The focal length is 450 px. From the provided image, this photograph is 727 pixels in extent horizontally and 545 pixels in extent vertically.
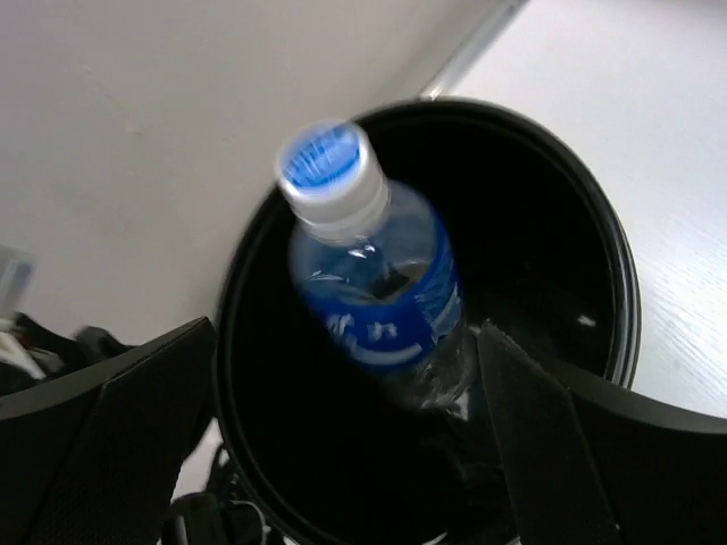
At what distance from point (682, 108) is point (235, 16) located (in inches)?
17.85

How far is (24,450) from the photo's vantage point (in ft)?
0.218

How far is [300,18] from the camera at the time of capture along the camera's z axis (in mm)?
502

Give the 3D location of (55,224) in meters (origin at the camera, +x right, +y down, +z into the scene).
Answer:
(-0.357, -0.064, 0.508)

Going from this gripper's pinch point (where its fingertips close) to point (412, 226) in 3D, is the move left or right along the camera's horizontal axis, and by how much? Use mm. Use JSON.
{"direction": "right", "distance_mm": 28}

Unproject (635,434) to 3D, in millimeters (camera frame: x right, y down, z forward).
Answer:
(40, 23, 65)

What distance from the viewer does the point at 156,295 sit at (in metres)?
0.654

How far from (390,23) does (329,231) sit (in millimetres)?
491

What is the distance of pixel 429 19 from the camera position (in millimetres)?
589

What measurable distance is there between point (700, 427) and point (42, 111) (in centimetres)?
55.0

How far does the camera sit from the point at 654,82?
1.420 feet

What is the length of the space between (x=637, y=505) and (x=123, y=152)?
561mm

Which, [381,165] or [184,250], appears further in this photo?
[184,250]

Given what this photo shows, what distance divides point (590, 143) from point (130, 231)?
54.7 cm

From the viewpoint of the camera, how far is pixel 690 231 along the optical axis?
0.383 metres

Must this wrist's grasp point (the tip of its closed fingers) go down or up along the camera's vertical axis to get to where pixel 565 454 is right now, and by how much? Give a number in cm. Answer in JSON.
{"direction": "down", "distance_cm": 1.8}

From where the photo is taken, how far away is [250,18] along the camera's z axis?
1.558 feet

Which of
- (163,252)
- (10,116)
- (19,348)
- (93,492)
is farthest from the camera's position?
(163,252)

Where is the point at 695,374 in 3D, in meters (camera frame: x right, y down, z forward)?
(0.267, 0.076, 0.354)

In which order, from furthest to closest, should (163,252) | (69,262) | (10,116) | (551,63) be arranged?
(163,252), (69,262), (551,63), (10,116)

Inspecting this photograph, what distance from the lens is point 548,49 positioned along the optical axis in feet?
1.676

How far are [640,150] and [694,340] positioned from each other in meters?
0.185

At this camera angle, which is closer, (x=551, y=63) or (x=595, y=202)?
(x=595, y=202)

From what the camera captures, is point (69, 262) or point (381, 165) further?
point (69, 262)

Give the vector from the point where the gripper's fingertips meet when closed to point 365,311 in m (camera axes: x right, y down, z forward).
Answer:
(0.007, -0.002, 0.051)

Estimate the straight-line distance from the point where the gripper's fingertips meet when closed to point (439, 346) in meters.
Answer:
0.095

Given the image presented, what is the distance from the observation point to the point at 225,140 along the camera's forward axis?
55.2cm
